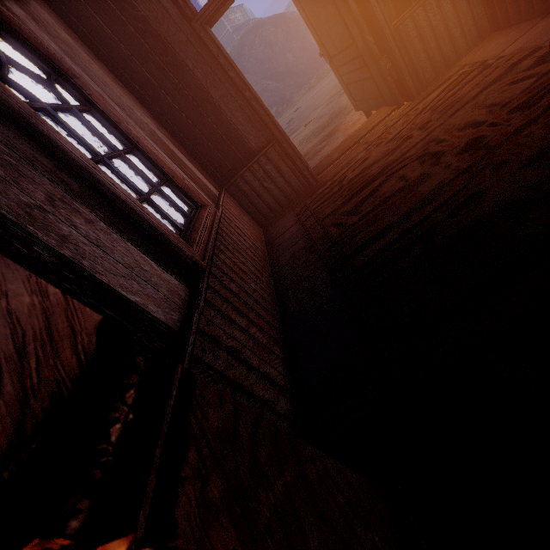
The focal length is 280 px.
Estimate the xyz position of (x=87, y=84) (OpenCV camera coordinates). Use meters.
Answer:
(-1.44, -1.46, 2.11)

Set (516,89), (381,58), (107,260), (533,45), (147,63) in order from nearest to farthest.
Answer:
(107,260) → (516,89) → (533,45) → (147,63) → (381,58)

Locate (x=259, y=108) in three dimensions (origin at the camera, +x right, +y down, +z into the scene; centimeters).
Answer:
(-19, -208, 344)

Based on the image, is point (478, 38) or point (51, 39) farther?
point (478, 38)

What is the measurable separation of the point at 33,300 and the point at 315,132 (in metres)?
11.8

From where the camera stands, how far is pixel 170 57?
3.17 m

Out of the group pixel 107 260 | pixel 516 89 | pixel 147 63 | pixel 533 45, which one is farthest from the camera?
pixel 147 63

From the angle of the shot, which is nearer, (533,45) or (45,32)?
(45,32)

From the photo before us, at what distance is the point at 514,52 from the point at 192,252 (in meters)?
3.65

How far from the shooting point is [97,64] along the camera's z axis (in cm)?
296

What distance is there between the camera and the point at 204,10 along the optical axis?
294cm

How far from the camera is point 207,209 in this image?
2.58 meters

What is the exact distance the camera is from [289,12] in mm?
31078

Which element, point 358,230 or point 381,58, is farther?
point 381,58

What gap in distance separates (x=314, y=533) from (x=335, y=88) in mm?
17445

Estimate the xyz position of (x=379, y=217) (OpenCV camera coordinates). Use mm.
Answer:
(882, -483, 2322)

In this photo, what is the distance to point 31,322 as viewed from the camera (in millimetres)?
370

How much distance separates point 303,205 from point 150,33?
257 centimetres

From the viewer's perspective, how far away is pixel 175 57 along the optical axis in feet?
10.4

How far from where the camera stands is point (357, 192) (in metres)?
2.91

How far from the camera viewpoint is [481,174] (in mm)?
1851

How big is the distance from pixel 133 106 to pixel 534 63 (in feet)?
12.5

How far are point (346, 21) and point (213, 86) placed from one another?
6.09ft
